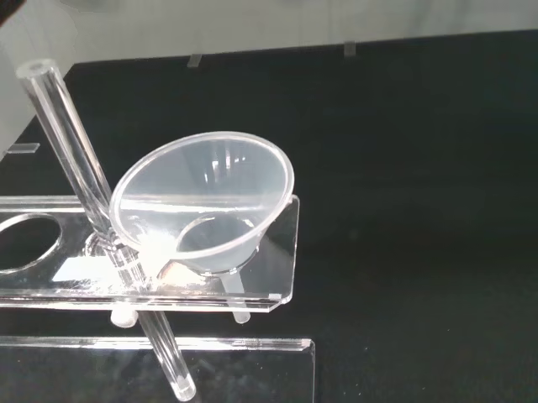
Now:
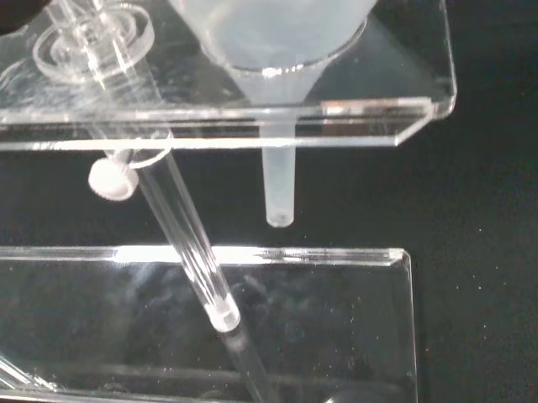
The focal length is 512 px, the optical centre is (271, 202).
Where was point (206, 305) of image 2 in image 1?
[172, 382]
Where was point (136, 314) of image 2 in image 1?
[121, 389]
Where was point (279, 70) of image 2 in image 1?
[213, 270]
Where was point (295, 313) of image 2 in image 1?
[234, 387]
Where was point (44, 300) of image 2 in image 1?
[52, 379]
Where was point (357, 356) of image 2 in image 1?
out of view
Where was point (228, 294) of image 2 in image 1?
[187, 374]
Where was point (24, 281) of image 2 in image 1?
[36, 364]
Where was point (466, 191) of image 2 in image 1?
[356, 295]
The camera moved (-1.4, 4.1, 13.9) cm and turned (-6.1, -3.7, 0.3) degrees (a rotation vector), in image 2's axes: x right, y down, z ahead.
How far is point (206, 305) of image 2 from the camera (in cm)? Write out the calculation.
In image 1: (172, 382)
Lens distortion: small
Corrected for the turn = (172, 382) rotated by (6.1, 3.7, -0.3) degrees = (209, 322)
Disparity in y = 322 - 305 = 17 px
Pixels from centre = 322 - 202 = 120 px
Depth = (focal length * move down - pixels from centre * move ahead) / disparity = (512 * 4.1 - 120 * 13.9) / 17 = (2099.2 - 1668) / 17 = 431.2 / 17 = 25.4 cm
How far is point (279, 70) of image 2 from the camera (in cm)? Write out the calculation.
In image 1: (213, 270)
Lens distortion: small
Corrected for the turn = (213, 270) rotated by (6.1, 3.7, -0.3) degrees = (247, 215)
Disparity in y = 215 - 70 = 145 px
Pixels from centre = 215 - 202 = 13 px
Depth = (focal length * move down - pixels from centre * move ahead) / disparity = (512 * 4.1 - 13 * 13.9) / 145 = (2099.2 - 180.7) / 145 = 1918.5 / 145 = 13.2 cm
